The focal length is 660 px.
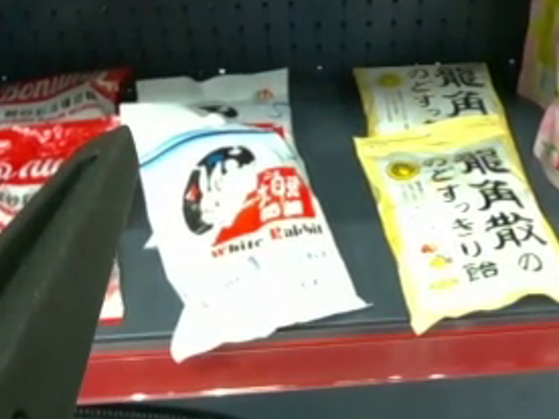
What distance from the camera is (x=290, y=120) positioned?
60.3cm

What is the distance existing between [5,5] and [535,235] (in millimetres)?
481

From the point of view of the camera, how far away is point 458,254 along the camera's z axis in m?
0.476

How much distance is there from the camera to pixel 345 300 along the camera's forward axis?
18.26 inches

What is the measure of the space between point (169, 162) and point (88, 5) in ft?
0.638

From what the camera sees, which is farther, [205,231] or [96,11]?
[96,11]

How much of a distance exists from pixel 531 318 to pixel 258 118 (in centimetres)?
27.8

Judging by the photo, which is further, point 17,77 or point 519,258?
point 17,77

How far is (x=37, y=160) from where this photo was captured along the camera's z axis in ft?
1.777

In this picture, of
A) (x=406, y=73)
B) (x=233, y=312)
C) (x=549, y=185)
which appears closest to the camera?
(x=233, y=312)

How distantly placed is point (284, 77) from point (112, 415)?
0.459m

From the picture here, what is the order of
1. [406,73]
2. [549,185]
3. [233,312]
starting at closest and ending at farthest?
[233,312]
[549,185]
[406,73]

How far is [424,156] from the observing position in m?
0.541

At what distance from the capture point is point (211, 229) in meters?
0.486

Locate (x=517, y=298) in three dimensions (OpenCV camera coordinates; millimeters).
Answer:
(165, 62, 451)

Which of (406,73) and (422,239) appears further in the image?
(406,73)

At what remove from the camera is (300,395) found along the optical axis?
0.813 m

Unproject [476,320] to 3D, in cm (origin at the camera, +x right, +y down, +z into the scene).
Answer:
(13.6, 7.7, 45.3)

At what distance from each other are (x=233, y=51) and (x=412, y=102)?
0.567 ft

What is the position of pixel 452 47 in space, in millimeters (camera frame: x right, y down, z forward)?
(166, -153, 621)

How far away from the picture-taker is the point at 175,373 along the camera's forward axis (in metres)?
0.470

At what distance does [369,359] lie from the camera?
0.464 m

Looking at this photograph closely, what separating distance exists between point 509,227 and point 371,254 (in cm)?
10.4
